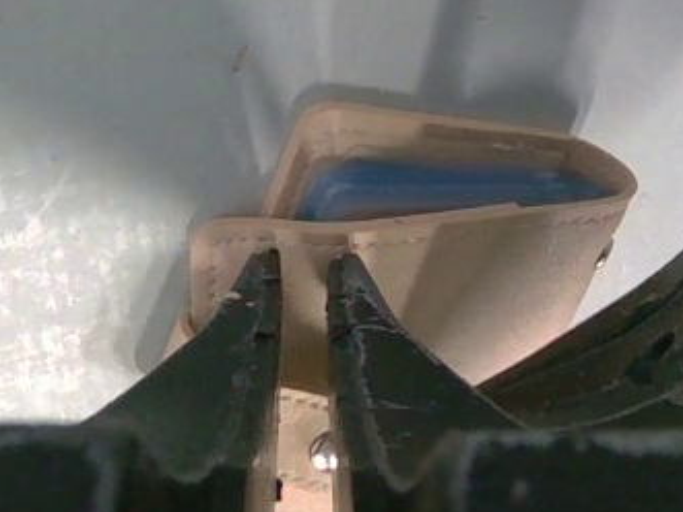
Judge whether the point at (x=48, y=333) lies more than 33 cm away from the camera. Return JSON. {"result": false}
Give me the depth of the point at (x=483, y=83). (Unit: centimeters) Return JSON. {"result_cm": 15.6}
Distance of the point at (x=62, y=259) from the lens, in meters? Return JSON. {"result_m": 0.141}
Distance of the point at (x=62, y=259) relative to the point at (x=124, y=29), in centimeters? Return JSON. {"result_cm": 4.1}
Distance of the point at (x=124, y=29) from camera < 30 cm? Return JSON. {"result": true}
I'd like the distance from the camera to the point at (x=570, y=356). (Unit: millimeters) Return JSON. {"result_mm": 147}
